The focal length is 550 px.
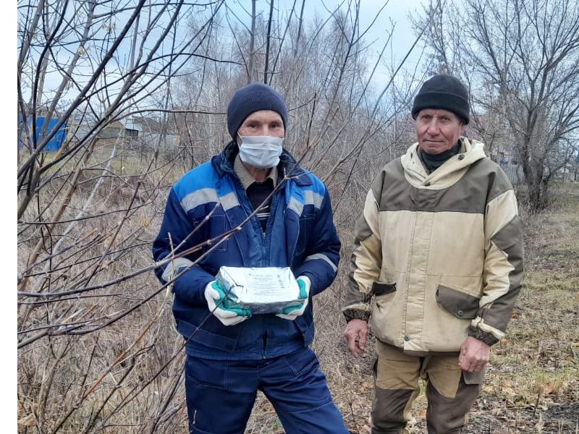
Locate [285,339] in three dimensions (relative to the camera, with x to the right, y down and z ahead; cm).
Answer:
(-2, 50, 227)

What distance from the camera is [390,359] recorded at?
2.68 meters

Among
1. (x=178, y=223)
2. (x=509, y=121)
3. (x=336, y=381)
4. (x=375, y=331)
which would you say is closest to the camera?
(x=178, y=223)

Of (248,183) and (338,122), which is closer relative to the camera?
(248,183)

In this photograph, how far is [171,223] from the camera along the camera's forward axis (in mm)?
2292

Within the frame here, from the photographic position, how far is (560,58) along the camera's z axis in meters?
15.7

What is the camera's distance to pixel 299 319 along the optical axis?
2.33m

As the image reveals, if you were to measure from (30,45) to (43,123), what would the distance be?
0.36 meters

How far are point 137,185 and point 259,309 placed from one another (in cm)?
64

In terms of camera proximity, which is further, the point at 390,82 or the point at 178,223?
the point at 390,82

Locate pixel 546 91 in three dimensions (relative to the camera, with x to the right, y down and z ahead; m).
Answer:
(7.51, -3.67, 16.00)

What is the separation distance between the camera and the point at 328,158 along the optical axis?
6.04 m

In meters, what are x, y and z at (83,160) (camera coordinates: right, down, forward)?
(-0.85, -0.23, 2.30)

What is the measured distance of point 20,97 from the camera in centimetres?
166

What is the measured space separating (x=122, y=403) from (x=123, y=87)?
52.4 inches

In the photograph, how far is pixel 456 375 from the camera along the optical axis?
2547mm

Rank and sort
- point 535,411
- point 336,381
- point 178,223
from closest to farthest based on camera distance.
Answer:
point 178,223 < point 535,411 < point 336,381

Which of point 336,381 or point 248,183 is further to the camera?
point 336,381

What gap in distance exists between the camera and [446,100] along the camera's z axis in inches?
101

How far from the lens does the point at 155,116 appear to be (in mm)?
3051

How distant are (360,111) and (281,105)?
8.55 ft

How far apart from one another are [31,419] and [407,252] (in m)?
1.84

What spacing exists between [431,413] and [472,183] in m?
1.10
